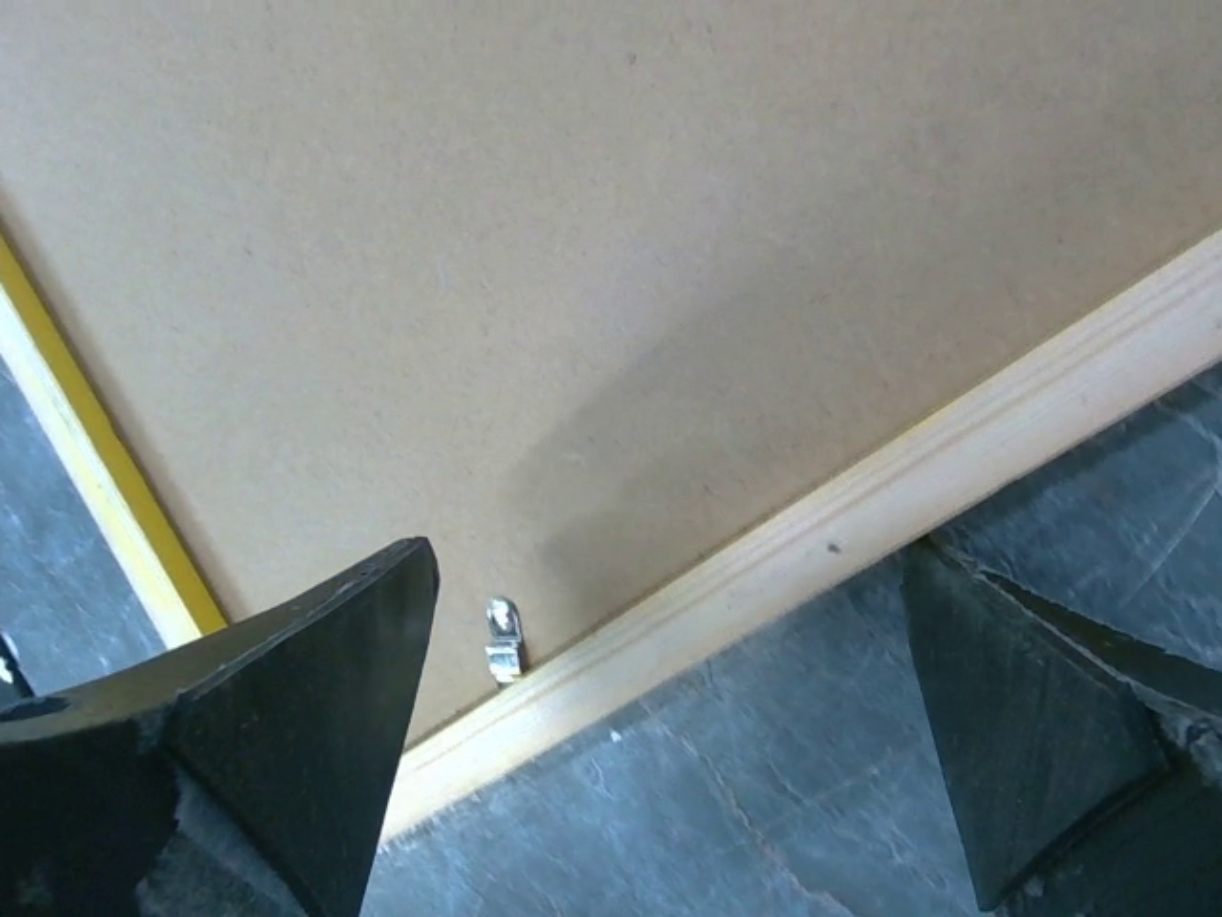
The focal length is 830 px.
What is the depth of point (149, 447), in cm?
21.5
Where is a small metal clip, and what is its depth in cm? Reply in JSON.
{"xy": [508, 660], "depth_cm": 18.2}
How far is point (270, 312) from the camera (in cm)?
19.4
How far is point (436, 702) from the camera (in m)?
0.192
